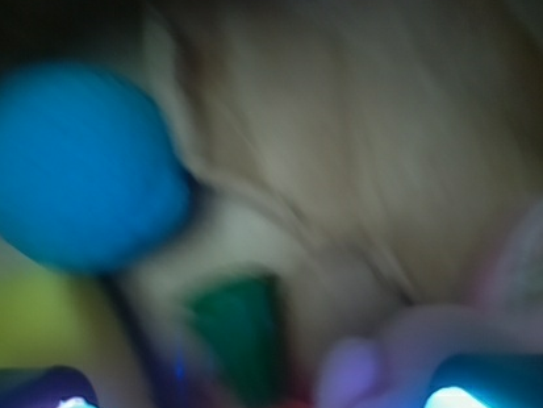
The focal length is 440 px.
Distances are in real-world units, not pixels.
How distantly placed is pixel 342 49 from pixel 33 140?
7.6 centimetres

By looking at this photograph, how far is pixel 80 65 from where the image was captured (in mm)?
106

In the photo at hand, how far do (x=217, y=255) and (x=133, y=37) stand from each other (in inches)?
2.27

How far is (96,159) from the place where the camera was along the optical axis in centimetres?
7.6

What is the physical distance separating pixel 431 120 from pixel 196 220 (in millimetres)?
65

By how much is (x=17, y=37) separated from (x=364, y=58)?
8.5cm

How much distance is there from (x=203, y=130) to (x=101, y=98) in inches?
0.89

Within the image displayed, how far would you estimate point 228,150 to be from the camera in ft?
0.33

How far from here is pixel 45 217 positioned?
75 millimetres

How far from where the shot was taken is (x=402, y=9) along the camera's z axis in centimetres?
10.9

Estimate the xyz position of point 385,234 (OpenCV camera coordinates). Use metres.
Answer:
(0.028, 0.007, 0.108)

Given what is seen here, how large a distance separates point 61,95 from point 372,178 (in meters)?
0.07

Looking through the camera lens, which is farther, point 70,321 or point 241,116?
point 241,116

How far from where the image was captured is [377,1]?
0.358 feet

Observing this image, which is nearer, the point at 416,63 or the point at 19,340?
the point at 19,340

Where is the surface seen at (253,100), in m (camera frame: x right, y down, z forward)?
(-0.004, -0.025, 0.107)

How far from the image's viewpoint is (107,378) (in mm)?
79

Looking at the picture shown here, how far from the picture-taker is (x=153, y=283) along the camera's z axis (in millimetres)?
105

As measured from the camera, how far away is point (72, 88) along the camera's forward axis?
0.08 meters

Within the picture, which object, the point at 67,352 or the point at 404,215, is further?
the point at 404,215

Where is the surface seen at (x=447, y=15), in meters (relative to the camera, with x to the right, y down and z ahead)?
(0.042, -0.045, 0.107)
